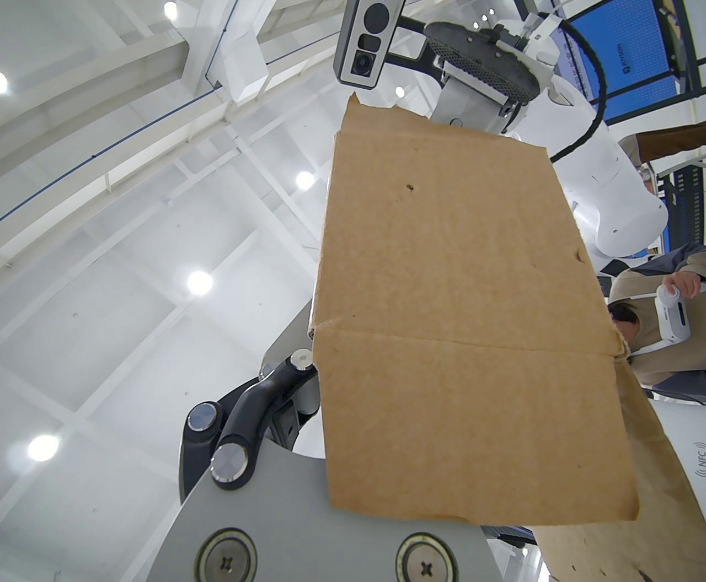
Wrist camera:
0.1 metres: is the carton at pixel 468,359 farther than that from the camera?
No
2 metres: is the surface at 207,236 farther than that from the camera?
Yes
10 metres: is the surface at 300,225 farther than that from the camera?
No
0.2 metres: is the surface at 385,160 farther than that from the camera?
No
